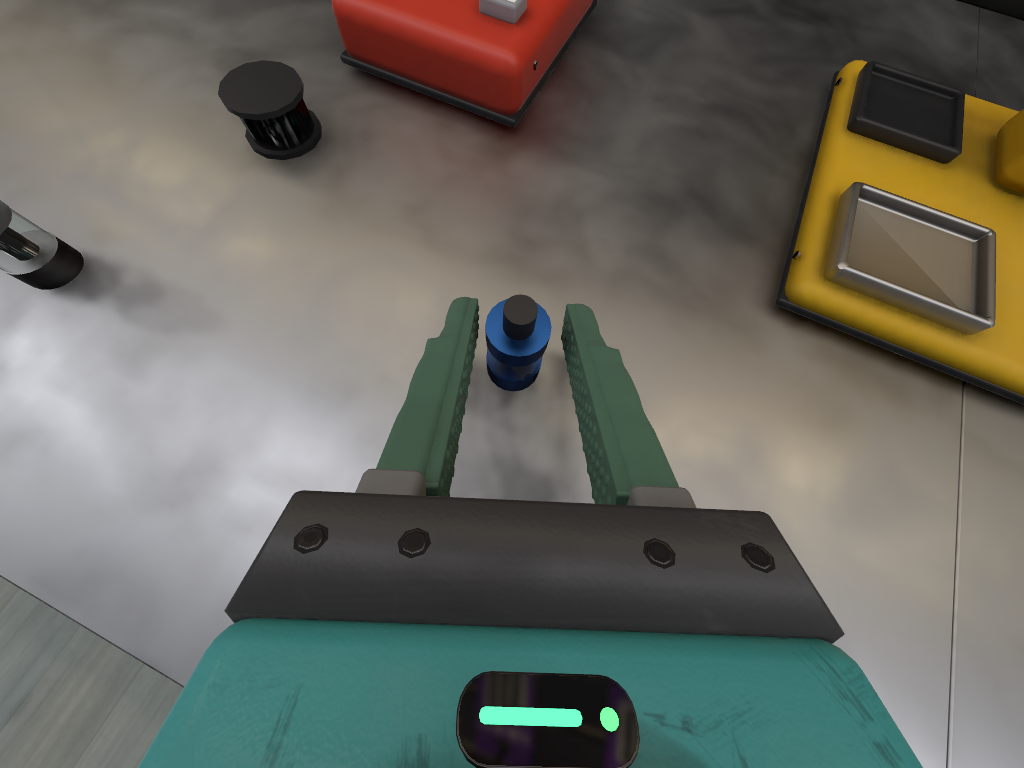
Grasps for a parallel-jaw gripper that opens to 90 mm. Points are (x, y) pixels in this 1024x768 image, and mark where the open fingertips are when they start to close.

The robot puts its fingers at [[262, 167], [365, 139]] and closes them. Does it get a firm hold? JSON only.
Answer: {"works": false, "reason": "slips"}

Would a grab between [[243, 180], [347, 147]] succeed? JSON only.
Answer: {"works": false, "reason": "slips"}

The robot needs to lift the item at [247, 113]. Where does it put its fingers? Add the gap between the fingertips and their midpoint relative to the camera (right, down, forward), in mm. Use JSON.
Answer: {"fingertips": [[223, 141], [333, 106]], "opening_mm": 63, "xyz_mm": [-133, -149, 217]}

